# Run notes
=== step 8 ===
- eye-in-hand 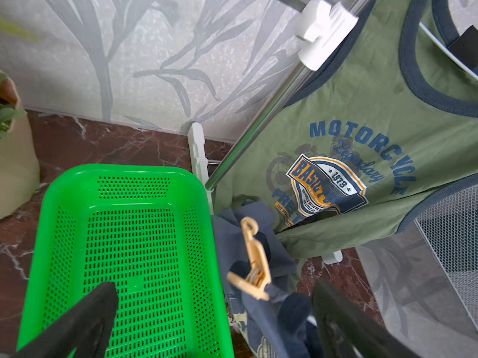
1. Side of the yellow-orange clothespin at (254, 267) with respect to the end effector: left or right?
Right
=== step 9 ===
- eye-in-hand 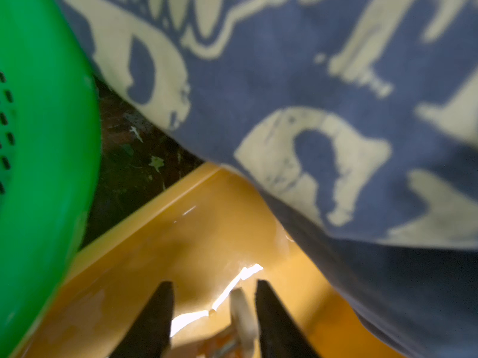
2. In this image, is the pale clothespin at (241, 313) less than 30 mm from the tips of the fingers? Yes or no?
Yes
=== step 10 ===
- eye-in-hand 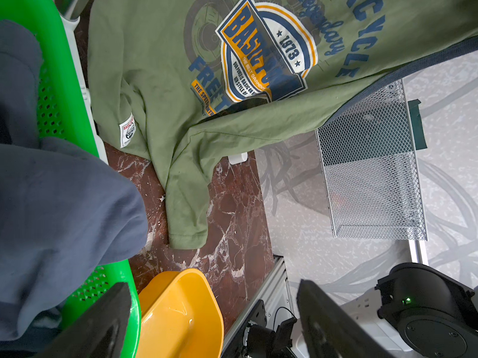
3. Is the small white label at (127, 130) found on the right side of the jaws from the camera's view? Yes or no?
No
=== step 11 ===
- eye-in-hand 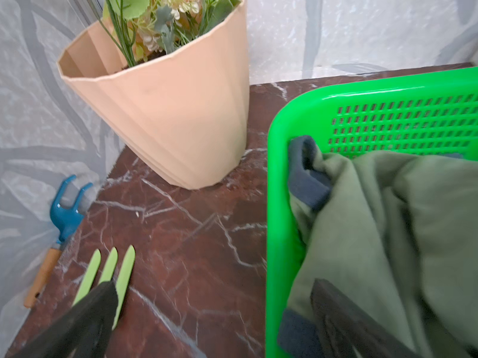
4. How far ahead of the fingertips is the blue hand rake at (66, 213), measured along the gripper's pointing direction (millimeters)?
226 mm
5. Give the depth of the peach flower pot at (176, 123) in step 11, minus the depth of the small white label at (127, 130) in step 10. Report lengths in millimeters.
-99 mm
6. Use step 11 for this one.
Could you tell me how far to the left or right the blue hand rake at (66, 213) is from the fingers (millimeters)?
Left by 258 mm
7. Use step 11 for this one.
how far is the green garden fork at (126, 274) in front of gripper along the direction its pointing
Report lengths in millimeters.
110 mm
